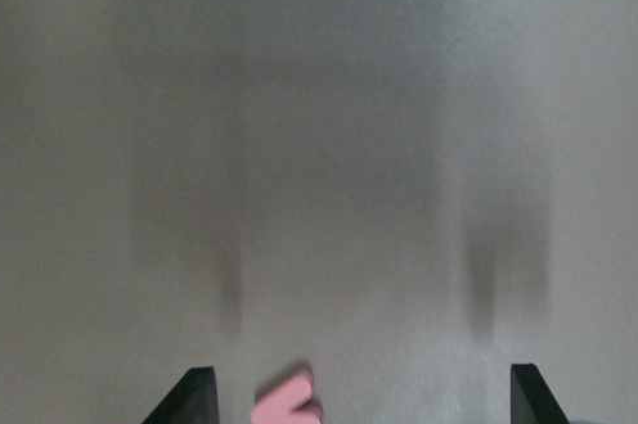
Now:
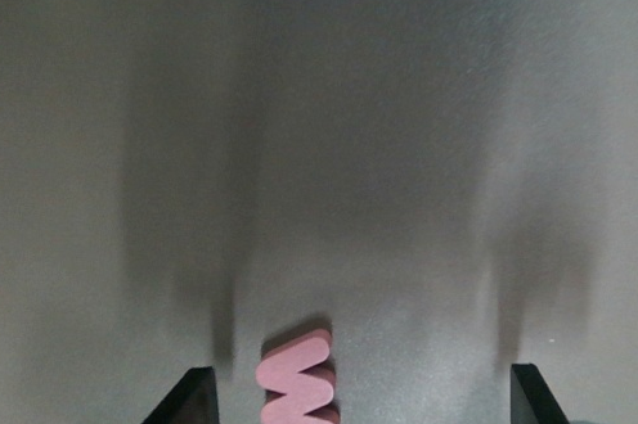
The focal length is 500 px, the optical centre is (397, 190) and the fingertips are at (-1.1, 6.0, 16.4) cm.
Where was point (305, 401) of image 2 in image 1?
out of view
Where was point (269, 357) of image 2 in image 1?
[261, 403]
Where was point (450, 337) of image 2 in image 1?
[429, 342]
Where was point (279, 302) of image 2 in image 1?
[265, 351]
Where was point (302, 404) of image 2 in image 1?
out of view
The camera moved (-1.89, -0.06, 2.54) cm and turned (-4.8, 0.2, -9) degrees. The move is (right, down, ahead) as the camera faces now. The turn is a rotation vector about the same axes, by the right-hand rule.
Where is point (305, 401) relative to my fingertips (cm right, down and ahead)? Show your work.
Match in image 1: out of view, so can't triangulate
Depth by eye: about 15.7 cm
Right of the camera = (x - centre x) * depth / focal length = (305 - 397) * 15.7 / 500 = -2.9 cm
Down from the camera = (y - centre y) * depth / focal length = (401 - 190) * 15.7 / 500 = 6.6 cm
Offset = (right, down, depth) - fingertips = (-2.9, 6.6, 15.7) - (-1.1, 6.0, 16.4) = (-1.8, 0.6, -0.7) cm
Is that point where the fingertips would close? yes
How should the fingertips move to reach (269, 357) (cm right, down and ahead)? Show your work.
Match in image 1: (261, 403)
Lens distortion: small
Corrected for the turn = (261, 403) rotated by (4.8, -0.2, 9) degrees = (236, 332)
Parallax in x = 236 - 269 = -33 px
Pixels from centre = 236 - 397 = -161 px
Depth = (focal length * move right - pixels from centre * move ahead) / parallax = (500 * (-1.89) - (-161) * 2.54) / (-33) = (-945 - (-408.94)) / (-33) = -536.06 / (-33) = 16.2 cm
Right of the camera = (x - centre x) * depth / focal length = (269 - 397) * 16.2 / 500 = -4.1 cm
Down from the camera = (y - centre y) * depth / focal length = (357 - 190) * 16.2 / 500 = 5.4 cm
Offset = (right, down, depth) - fingertips = (-4.1, 5.4, 16.2) - (-1.1, 6.0, 16.4) = (-3.0, -0.6, -0.2) cm
Is that point where the fingertips would close? maybe
